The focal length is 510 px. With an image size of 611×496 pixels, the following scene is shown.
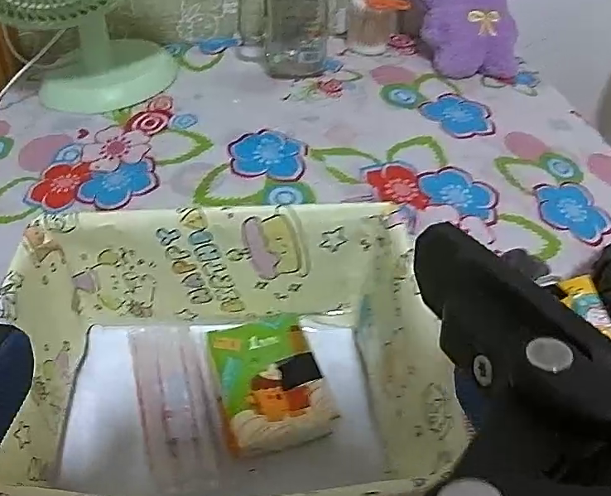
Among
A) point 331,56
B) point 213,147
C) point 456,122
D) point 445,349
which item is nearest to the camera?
point 445,349

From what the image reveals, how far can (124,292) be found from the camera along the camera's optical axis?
0.277 m

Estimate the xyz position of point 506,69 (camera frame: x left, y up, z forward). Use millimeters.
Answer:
(-263, 218, 587)

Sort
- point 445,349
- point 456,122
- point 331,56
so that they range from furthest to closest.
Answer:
1. point 331,56
2. point 456,122
3. point 445,349

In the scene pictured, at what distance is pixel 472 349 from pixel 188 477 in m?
0.203

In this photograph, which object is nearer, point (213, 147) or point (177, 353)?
point (177, 353)

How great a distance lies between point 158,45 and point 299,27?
0.625ft

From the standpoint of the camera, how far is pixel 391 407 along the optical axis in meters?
0.252

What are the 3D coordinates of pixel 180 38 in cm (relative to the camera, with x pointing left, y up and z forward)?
(17.0, 28.8, 64.6)

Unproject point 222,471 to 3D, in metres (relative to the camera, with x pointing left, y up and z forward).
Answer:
(0.039, -0.115, 0.240)

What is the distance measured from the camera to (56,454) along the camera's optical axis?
0.765 feet

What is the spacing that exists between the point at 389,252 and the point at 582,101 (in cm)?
80.4

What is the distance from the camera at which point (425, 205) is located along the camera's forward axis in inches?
16.35

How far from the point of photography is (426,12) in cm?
59.5

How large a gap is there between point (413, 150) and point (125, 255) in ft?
1.001

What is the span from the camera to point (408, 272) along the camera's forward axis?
0.763 ft

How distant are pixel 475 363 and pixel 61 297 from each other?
241 mm

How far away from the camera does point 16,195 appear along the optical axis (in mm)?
405

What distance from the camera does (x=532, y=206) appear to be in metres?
0.418

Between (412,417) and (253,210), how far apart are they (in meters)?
0.128

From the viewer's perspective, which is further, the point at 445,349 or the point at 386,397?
the point at 386,397

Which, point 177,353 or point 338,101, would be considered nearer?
point 177,353

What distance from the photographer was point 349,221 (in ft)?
0.859
